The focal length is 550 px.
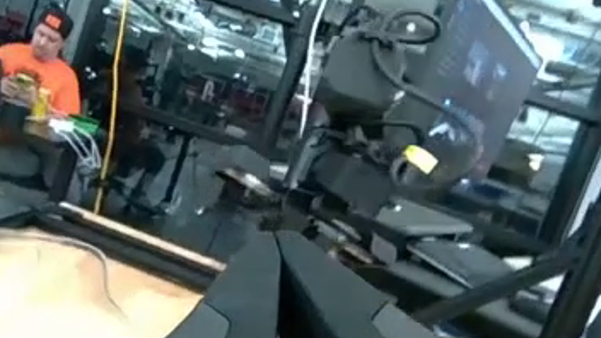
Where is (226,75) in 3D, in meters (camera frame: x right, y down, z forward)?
(-0.503, -0.622, 3.649)

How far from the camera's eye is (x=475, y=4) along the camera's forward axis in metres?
1.106

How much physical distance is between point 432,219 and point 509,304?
0.358 meters

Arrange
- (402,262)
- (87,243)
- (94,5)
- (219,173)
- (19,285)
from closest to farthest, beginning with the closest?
(219,173)
(19,285)
(87,243)
(402,262)
(94,5)

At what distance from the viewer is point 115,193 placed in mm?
3604

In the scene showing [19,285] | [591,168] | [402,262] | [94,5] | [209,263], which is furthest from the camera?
[591,168]

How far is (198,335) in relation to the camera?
6.4 cm

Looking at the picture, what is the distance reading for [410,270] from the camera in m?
1.150

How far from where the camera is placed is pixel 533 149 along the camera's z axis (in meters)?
3.835

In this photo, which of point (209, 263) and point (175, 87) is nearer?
point (209, 263)

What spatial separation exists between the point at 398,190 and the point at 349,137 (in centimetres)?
6.6

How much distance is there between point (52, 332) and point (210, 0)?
3340 millimetres

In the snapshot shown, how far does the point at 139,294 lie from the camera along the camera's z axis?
67.7 centimetres

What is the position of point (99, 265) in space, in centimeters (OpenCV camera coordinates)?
(-27.0, 13.0, 71.6)

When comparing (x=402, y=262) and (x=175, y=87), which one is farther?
(x=175, y=87)

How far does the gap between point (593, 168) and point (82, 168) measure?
3040 millimetres

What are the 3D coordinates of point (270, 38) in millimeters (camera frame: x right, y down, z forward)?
(-208, -869, 3670)

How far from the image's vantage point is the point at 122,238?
32.09 inches

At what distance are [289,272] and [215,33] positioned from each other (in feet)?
12.115

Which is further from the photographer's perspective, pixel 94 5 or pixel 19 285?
pixel 94 5

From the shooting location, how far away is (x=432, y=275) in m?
1.157

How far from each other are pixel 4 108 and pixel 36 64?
2.877 feet

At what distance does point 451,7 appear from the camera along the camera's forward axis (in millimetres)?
1050
